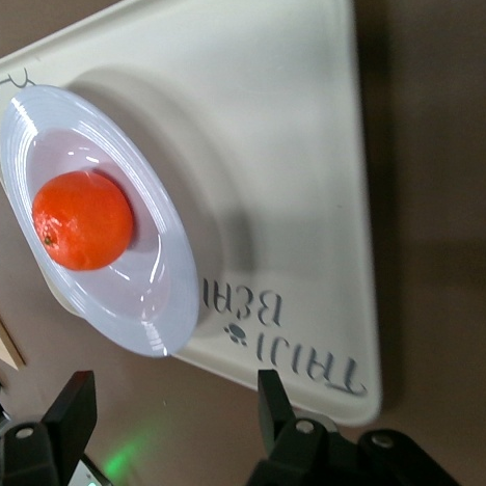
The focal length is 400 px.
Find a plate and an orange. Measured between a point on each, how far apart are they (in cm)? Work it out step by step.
Plate: pixel (141, 299), depth ≈ 33.2 cm
Orange: pixel (81, 211), depth ≈ 27.1 cm
Offset in the image plane ≈ 7.6 cm
Depth offset = 33.2 − 27.1 = 6.1 cm
Distance = √(offset in the image plane² + depth offset²) = √(7.6² + 6.1²) = 9.7 cm
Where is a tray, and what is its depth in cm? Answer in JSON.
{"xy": [228, 83], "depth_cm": 20.6}
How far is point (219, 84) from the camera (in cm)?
21.0
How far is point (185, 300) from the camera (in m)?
0.272
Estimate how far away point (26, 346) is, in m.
0.738
